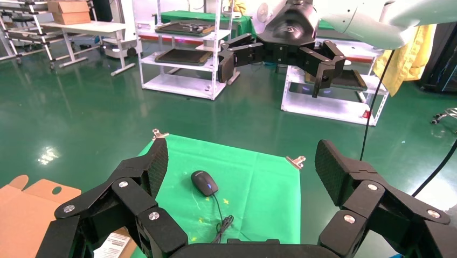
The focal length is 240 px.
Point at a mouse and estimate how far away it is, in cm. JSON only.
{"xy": [203, 182], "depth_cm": 74.8}
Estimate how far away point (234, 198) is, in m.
0.73
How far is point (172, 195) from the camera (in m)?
0.73
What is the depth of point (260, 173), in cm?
83.7
